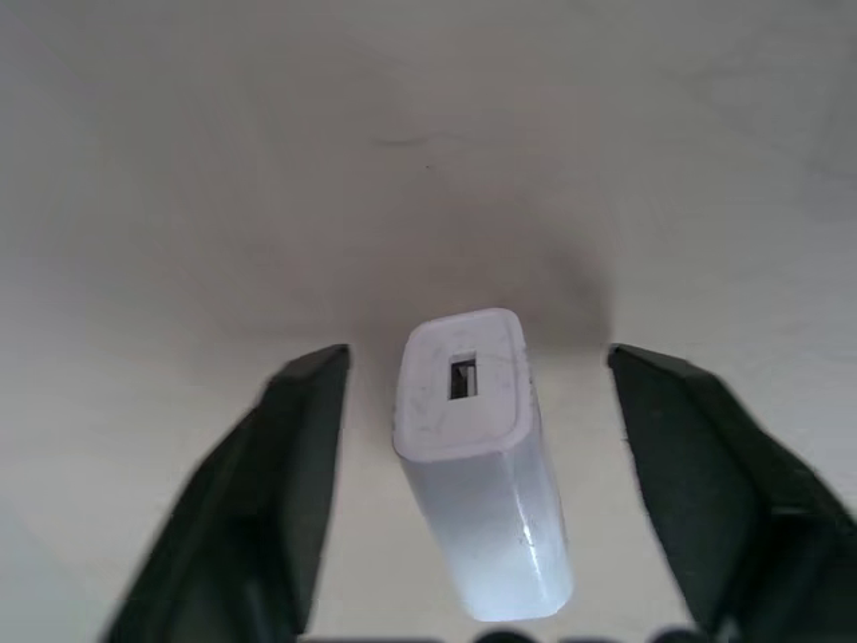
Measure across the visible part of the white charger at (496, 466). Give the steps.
Actual size ≈ 2.2 cm
Edge pixels: (410, 485), (546, 456)
Size in the image = √((546 − 410)² + (485 − 456)²) = 139 px
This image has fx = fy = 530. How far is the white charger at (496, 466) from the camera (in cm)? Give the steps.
Depth = focal length × actual size / size in the image = 530 × 2.2 / 139 = 8.4 cm
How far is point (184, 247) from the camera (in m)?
0.097
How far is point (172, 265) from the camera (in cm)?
9.9
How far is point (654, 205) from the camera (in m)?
0.088
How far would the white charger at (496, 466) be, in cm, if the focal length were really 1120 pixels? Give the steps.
Depth = focal length × actual size / size in the image = 1120 × 2.2 / 139 = 17.7 cm
